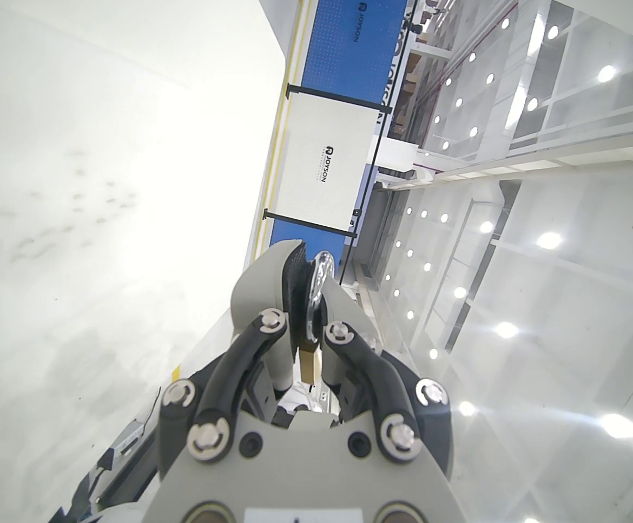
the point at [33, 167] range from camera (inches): 6
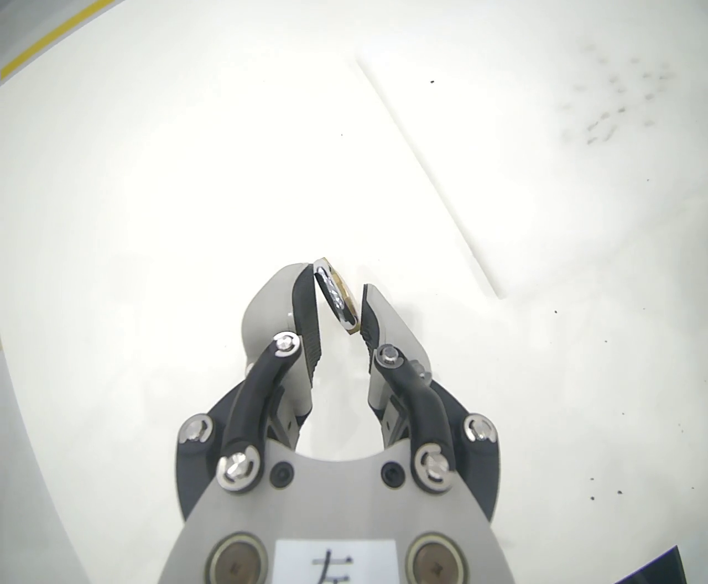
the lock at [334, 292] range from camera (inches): 5
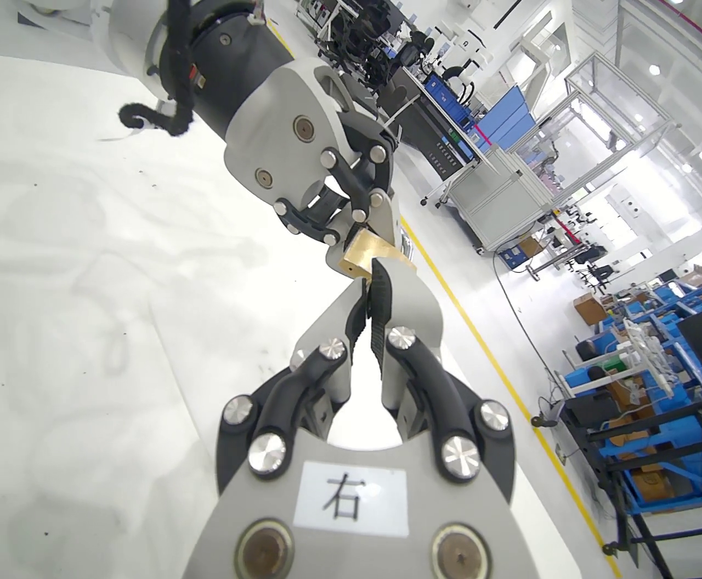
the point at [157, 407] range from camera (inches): 8
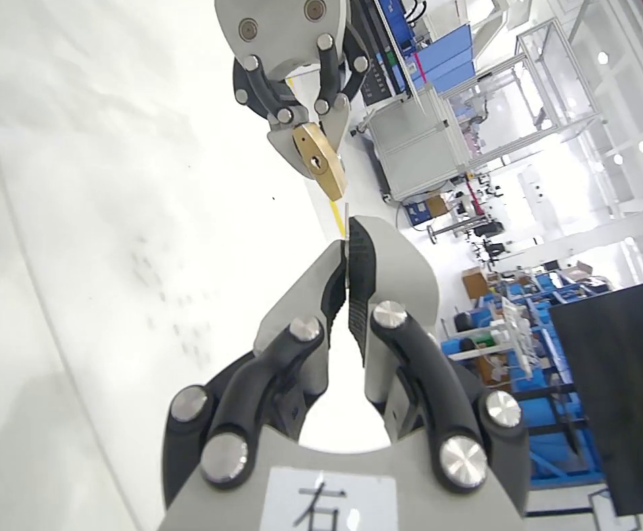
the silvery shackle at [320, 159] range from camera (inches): 7
